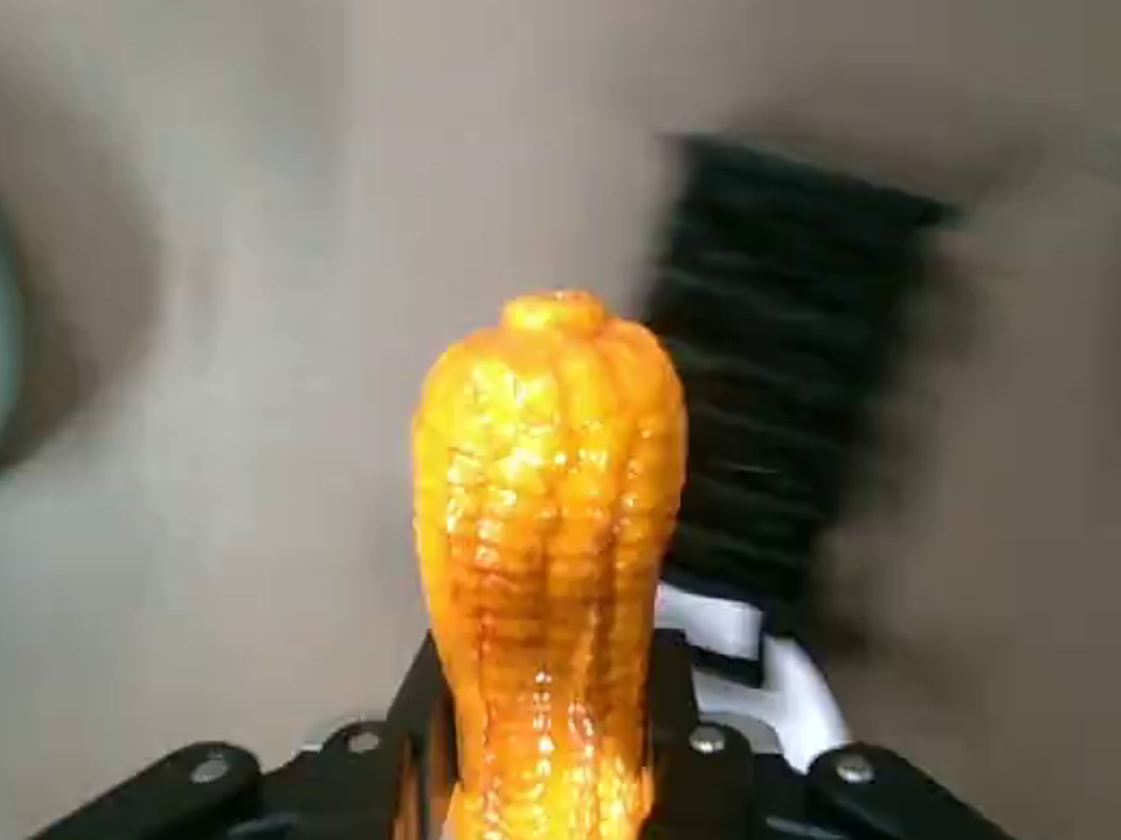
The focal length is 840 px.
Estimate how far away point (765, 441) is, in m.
0.385
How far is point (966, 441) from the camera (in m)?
0.418
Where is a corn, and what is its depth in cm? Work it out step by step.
Location: (551, 411)
Endpoints: (424, 589), (655, 589)
Size in pixels = 655 - 424 = 231 px
True size ≈ 3.5 cm
Distance from the camera = focal length · true size / size in pixels = 840 · 3.5 / 231 = 12.7 cm
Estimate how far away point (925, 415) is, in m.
0.418
